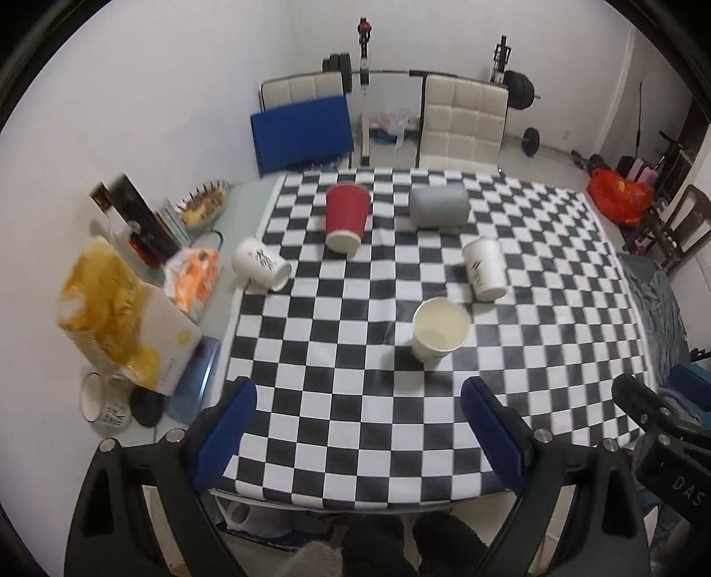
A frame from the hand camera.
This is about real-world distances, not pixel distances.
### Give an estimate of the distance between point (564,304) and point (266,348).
Around 58.2 cm

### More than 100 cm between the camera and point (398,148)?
Yes

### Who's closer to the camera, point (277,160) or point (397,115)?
Point (277,160)

